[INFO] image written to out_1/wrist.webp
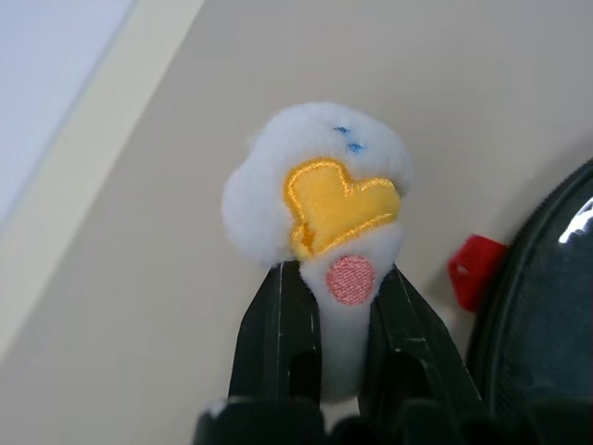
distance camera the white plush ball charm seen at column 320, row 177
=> roughly 7.7 cm
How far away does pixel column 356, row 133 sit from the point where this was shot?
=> roughly 8.3 cm
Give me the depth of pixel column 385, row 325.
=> roughly 6.5 cm
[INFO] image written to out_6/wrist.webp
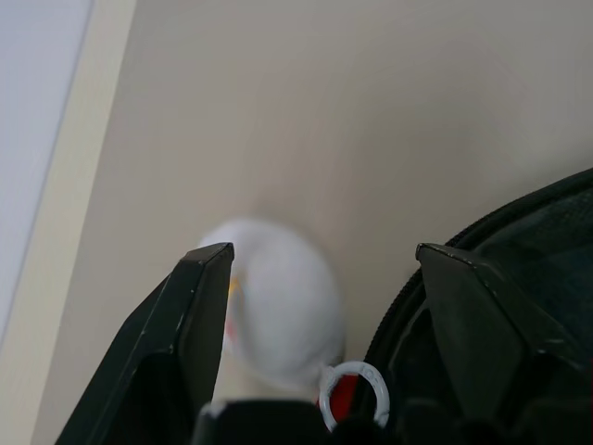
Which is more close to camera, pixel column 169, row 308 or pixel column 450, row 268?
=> pixel column 169, row 308
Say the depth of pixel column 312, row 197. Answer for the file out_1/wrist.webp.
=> roughly 7.6 cm
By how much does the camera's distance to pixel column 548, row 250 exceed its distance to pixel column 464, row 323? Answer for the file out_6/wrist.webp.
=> roughly 2.0 cm
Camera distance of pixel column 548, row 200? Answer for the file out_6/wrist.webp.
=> roughly 10.0 cm
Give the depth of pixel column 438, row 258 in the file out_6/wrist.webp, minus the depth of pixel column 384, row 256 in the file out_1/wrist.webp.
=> 2.2 cm
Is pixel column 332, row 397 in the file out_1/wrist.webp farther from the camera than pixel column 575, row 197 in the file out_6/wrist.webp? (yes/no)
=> no
